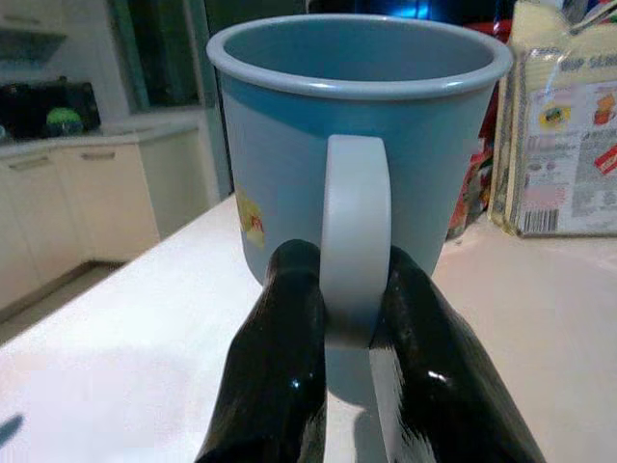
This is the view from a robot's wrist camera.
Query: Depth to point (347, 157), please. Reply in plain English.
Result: Measured from the camera, point (347, 157) is 3.2 in away.
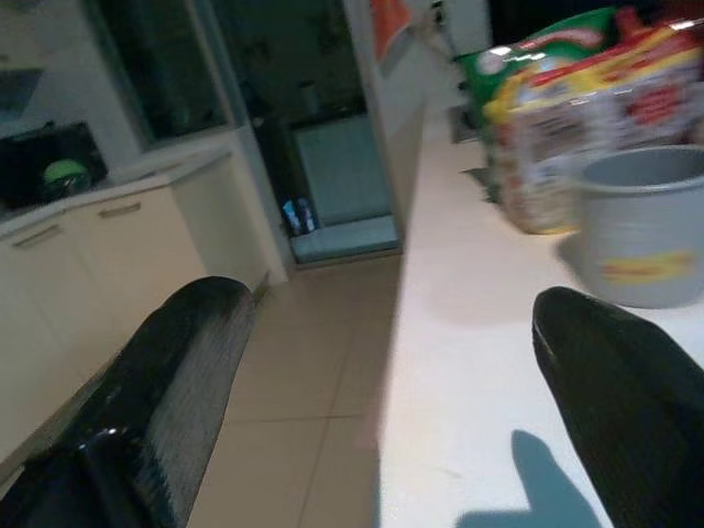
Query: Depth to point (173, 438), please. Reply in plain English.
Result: Measured from the camera, point (173, 438) is 2.5 in away.
